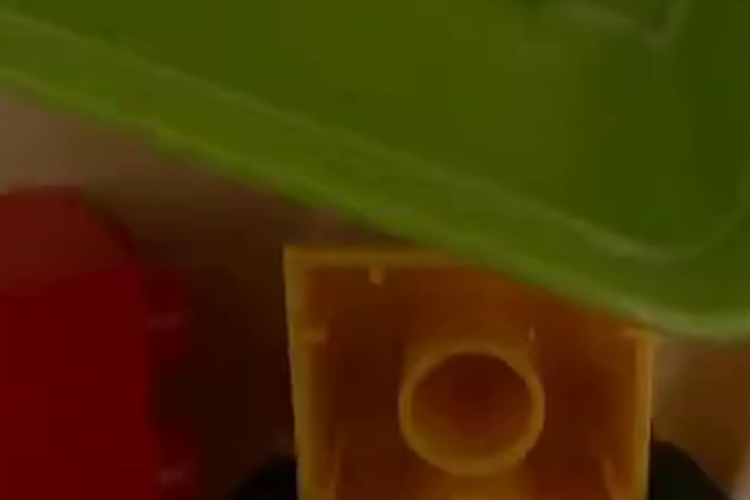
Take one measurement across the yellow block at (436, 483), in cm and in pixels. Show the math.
Physical size ≈ 3.1 cm
Edge pixels: (299, 483), (646, 483)
Size in the image = 646 − 299 = 347 px
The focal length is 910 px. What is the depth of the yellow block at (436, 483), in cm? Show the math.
Distance from the camera = focal length × physical size / size in the image = 910 × 3.1 / 347 = 8.1 cm
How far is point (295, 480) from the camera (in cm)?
8.7
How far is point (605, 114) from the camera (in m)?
0.068
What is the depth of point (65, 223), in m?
0.086
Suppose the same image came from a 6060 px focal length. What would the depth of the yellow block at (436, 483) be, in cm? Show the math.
Distance from the camera = focal length × physical size / size in the image = 6060 × 3.1 / 347 = 54.1 cm
